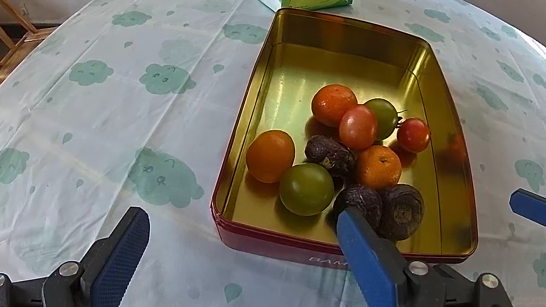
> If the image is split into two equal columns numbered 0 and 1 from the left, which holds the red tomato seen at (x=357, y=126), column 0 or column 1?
Column 1.
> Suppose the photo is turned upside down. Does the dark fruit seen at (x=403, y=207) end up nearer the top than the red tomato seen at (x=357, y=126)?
Yes.
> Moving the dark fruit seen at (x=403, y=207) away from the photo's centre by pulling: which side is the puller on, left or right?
Right.
